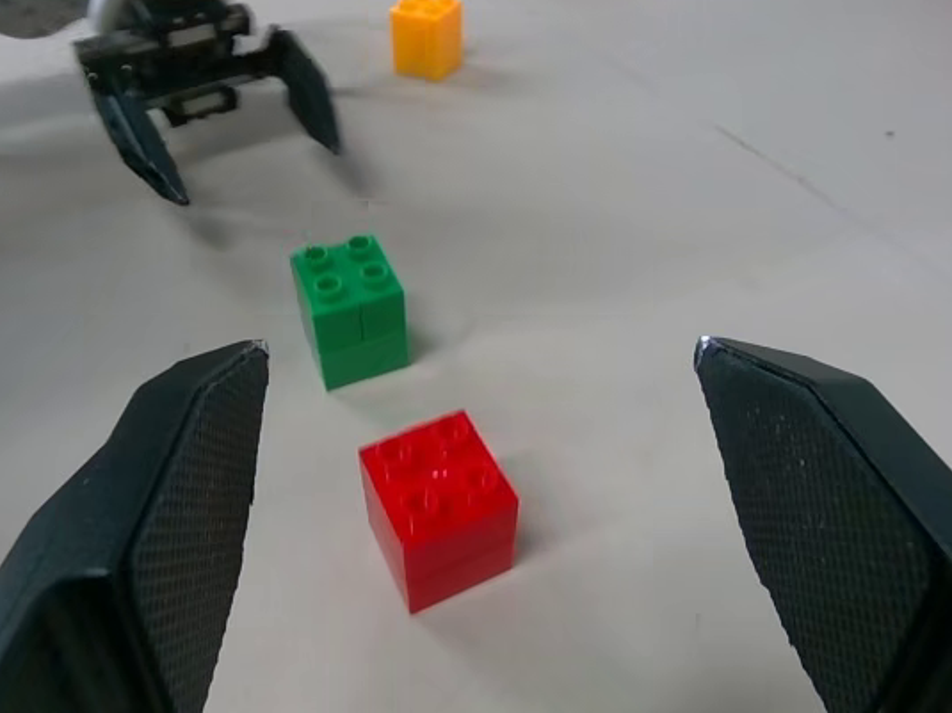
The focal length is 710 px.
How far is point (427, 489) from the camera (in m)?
0.165
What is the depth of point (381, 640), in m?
0.176
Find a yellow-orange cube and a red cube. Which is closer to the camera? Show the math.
Yellow-orange cube: pixel (422, 18), depth: about 38.0 cm
Red cube: pixel (443, 507), depth: about 16.4 cm
Depths: 16.4 < 38.0
Closer: red cube
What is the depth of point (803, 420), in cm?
7.5
